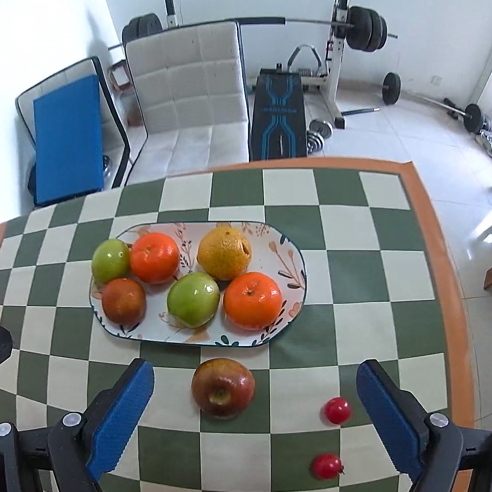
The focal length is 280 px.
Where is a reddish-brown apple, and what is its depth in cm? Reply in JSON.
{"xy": [222, 384], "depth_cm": 24.8}
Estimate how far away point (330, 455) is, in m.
0.254
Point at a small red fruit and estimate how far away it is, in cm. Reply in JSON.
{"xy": [326, 467], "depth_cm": 24.1}
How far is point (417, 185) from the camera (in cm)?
39.7
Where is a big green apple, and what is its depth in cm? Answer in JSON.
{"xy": [193, 298], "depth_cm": 28.2}
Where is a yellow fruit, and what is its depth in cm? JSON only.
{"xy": [225, 248], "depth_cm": 29.1}
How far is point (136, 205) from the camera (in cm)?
40.2
